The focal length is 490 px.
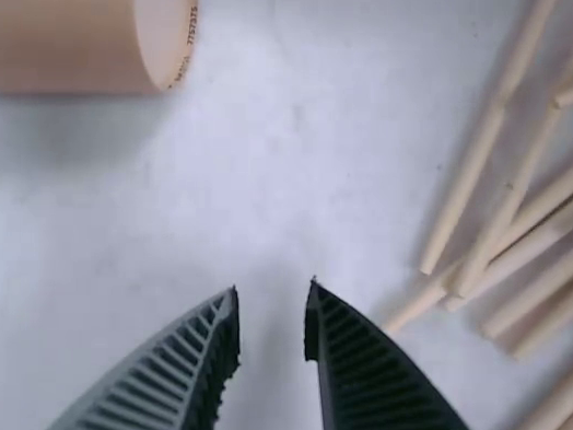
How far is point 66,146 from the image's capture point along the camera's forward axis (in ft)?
0.569

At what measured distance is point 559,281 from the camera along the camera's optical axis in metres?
0.136

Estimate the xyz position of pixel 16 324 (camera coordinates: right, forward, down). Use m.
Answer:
(-0.093, 0.168, 0.038)

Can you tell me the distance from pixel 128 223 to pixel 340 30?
0.095 meters

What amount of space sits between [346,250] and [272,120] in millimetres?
48

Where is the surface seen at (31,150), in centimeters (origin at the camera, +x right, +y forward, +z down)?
(-9.3, 17.6, -2.3)

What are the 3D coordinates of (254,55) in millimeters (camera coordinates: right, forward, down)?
(-11, 164, -53)

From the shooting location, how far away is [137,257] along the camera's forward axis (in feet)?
0.536

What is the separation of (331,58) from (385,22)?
0.065 feet

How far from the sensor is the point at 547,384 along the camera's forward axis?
5.40 inches

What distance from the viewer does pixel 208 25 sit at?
6.67 inches

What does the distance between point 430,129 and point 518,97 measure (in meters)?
0.026

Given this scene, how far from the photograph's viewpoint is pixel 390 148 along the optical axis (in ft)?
0.498

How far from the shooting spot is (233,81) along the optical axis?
0.538 feet

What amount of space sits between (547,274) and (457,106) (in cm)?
5.3

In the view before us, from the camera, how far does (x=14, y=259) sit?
0.562 ft

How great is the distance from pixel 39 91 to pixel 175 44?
0.041 m

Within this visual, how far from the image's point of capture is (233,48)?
0.166 metres
